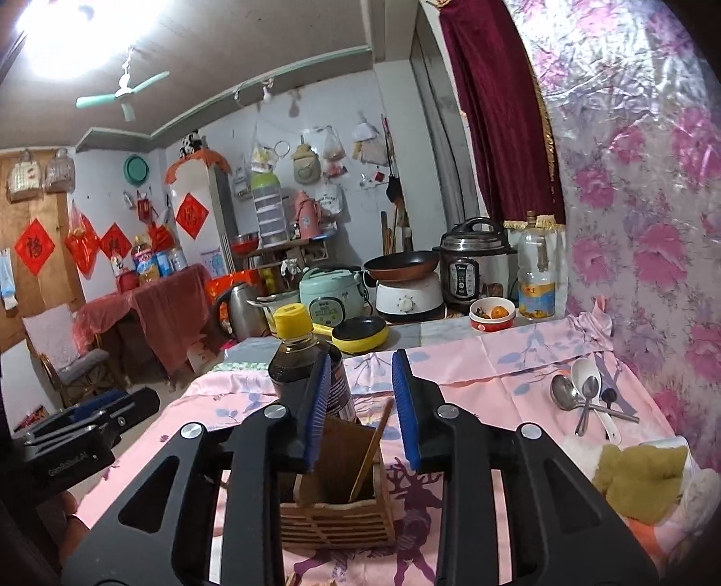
Prompt: For this image, is the camera closer to the wooden holder at (335,510) or not, when compared with the chopstick at (369,455)?
Response: yes

Prompt: For this image, is the camera closer to pixel (229,232) or not, when compared with pixel (377,499)?
Response: no

Prompt: For this image, is the camera closer to pixel (522,208) or not, when compared with pixel (144,146)?
Response: yes

Prompt: For this image, is the camera closer to pixel (225,303) or not, when compared with pixel (392,230)?
Response: yes

Prompt: Please give distance of the chopstick at (369,455) from the wooden holder at (335,510). [inches]
Response: 2.4 in

Prompt: camera to pixel (459,140) distance pls
[inches]
Response: 77.0 in

Prompt: Estimate the distance that separates pixel (392,230) and pixel (225,303). [inches]
Response: 66.9 in

